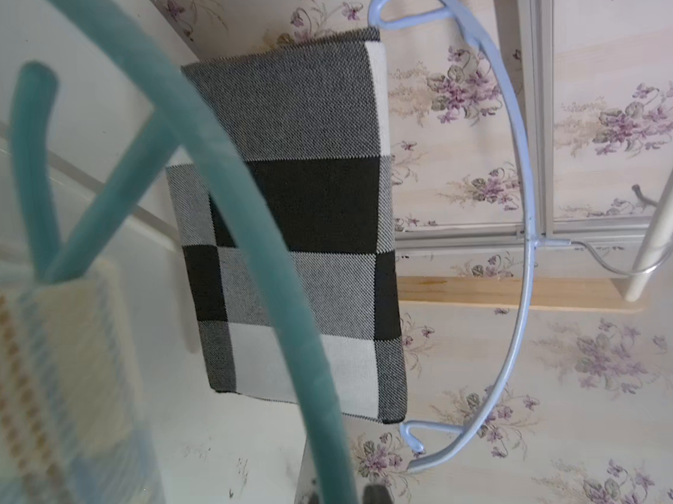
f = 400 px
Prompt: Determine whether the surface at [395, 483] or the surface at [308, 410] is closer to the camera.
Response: the surface at [308, 410]

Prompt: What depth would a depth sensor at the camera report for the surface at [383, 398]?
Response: around 34.1 cm

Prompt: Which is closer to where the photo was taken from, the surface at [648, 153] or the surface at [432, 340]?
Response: the surface at [648, 153]

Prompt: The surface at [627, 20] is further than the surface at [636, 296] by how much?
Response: around 8.8 cm

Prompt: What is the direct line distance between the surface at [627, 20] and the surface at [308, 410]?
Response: around 51.7 cm

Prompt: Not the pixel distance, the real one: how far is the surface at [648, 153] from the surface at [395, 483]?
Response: around 63.1 cm

